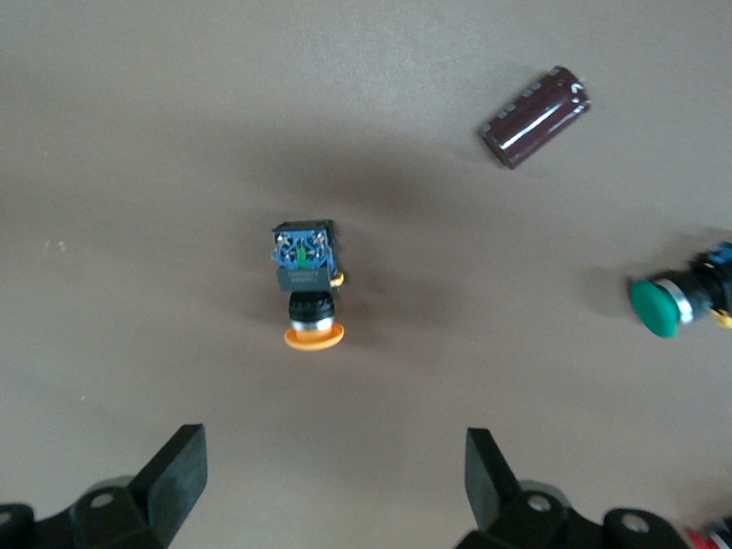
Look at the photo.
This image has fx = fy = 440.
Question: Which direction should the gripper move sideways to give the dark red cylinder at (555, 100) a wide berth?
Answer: left

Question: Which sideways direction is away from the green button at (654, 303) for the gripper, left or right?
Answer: left

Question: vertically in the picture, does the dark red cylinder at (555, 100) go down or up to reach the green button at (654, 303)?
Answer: down

